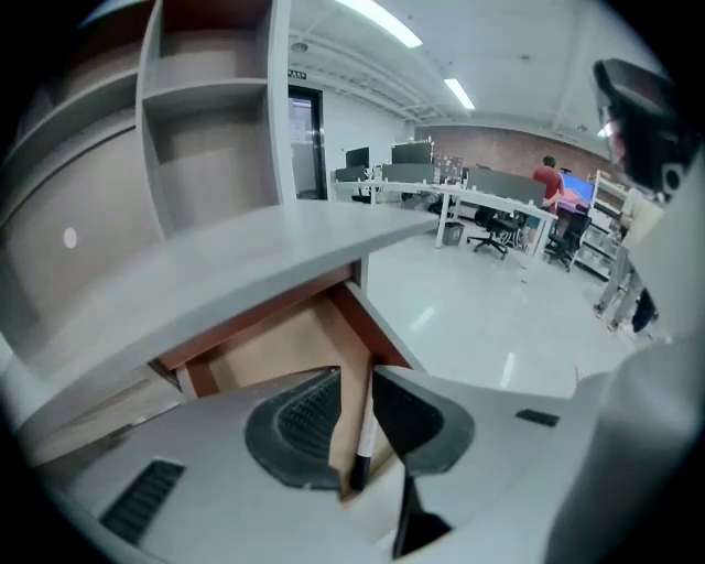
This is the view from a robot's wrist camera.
Question: how far point (469, 358) from point (457, 264)
A. 4 ft
B. 2 ft
Answer: A. 4 ft

Question: Give the depth of point (437, 194) relative to the camera.
A. 7 ft
B. 12 ft
Answer: A. 7 ft

Question: For this image, determine the depth of point (405, 243).
A. 7 ft
B. 15 ft
Answer: A. 7 ft

Question: For this image, determine the depth of point (469, 358).
A. 3 ft
B. 4 ft
Answer: A. 3 ft

Question: Any idea how far point (347, 161) is from point (437, 194)?
A. 14 ft
B. 6 ft
C. 9 ft
D. 4 ft
Answer: B. 6 ft

Question: How far off is point (415, 258) from point (403, 248)?
A. 2 ft
B. 1 ft
Answer: B. 1 ft

Question: What's the range from the camera to point (457, 264)? Roughly is fine.
Answer: 5 ft

